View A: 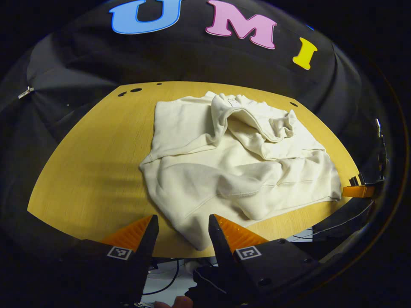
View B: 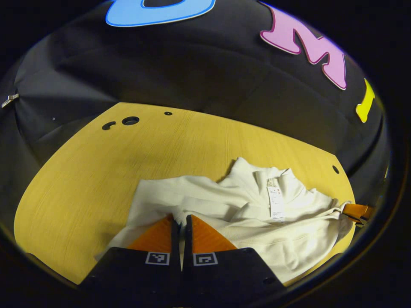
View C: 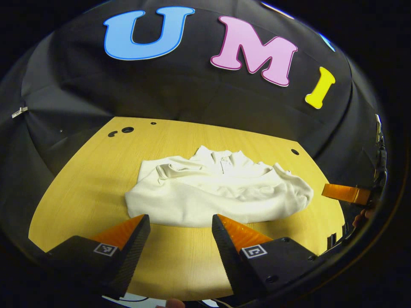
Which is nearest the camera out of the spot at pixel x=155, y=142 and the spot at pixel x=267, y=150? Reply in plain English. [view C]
Of the two, the spot at pixel x=155, y=142 and the spot at pixel x=267, y=150, the one nearest the camera is the spot at pixel x=155, y=142.
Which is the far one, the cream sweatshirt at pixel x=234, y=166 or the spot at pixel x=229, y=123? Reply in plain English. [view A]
Comparing the cream sweatshirt at pixel x=234, y=166 with the spot at pixel x=229, y=123, the object at greater depth is the spot at pixel x=229, y=123.
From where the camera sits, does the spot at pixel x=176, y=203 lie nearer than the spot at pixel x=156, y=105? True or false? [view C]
True.
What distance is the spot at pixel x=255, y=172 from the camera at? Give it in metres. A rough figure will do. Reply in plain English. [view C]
The camera sees the spot at pixel x=255, y=172 at a depth of 0.42m.
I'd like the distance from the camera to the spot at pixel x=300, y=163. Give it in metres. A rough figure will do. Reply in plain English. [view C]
The spot at pixel x=300, y=163 sits 0.56m from the camera.
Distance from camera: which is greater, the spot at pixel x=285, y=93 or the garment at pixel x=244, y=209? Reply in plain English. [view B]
Between the spot at pixel x=285, y=93 and the garment at pixel x=244, y=209, the greater distance from the camera belongs to the spot at pixel x=285, y=93.
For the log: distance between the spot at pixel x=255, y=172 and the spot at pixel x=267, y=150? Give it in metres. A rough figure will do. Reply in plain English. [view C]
From the spot at pixel x=255, y=172 to the spot at pixel x=267, y=150 it is 0.21m.
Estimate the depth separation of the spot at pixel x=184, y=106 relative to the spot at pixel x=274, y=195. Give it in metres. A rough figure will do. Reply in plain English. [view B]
The range offset of the spot at pixel x=184, y=106 beyond the spot at pixel x=274, y=195 is 0.19m.
